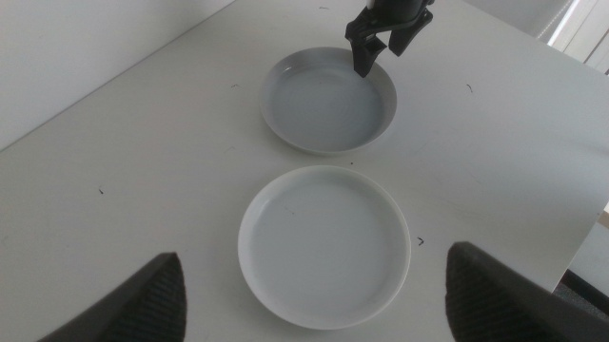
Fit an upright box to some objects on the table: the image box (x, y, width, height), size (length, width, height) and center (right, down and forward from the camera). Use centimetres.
1. white plate: [238, 166, 172, 164], [18.7, 18.4, 2.3], [1.9, 8.2, 48.9] cm

